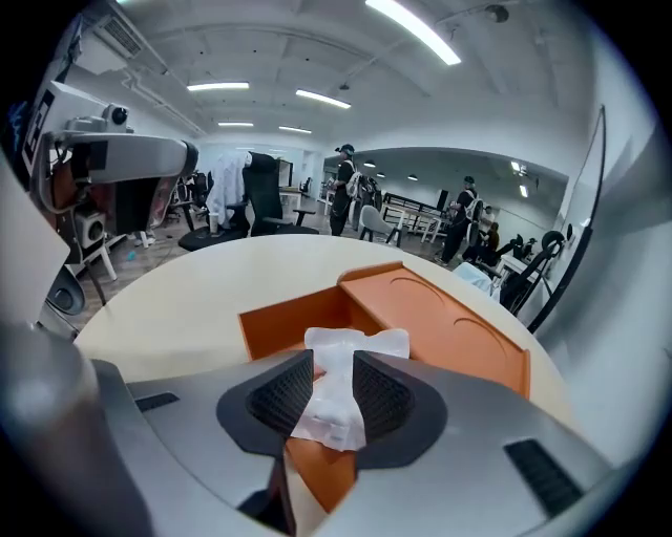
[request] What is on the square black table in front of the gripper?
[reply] The table is rounded and pale, not square and black.
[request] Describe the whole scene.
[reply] A gripper with dark, textured fingers is holding a translucent white item above an open container on a table. Behind it is a workspace with office chairs, desks and equipment, and a person wearing a cap is standing in the background. Long ceiling lights run overhead, and there is a large mirror-like panel on the right.
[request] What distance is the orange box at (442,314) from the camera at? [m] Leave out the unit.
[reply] 0.17
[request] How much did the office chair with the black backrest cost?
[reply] The photo can't show its price.
